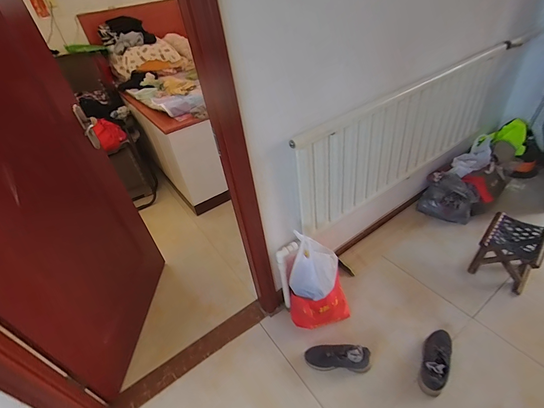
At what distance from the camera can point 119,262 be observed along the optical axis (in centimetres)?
145.6

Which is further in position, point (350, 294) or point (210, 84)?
point (350, 294)

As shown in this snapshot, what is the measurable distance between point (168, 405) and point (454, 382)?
1228mm

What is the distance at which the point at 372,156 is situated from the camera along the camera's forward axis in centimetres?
143.5

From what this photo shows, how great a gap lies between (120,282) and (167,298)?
0.349 meters

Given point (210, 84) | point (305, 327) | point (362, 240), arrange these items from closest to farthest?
point (210, 84), point (305, 327), point (362, 240)

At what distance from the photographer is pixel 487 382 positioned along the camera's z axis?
1210 millimetres

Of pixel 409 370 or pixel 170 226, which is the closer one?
pixel 409 370

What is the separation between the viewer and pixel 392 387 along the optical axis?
128.4 cm

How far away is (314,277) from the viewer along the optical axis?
1.190 m

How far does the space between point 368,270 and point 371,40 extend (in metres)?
1.224

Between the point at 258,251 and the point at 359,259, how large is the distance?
2.576ft

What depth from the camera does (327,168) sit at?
1.257 metres

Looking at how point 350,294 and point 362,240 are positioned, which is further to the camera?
point 362,240

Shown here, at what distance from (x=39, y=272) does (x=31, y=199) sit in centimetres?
25.5

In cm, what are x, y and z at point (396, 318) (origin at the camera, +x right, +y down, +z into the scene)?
(64.7, 59.6, 149.9)

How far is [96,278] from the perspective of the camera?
130.2 cm

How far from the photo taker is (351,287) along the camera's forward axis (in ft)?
5.430

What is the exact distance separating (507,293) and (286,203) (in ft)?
4.253

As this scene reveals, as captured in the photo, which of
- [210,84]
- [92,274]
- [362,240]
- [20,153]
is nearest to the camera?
[210,84]

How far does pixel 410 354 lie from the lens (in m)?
1.368

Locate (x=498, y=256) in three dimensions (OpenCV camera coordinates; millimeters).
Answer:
(1261, 294, 1608)

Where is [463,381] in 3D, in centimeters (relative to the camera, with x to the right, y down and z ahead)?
(81.5, 75.4, 123.0)
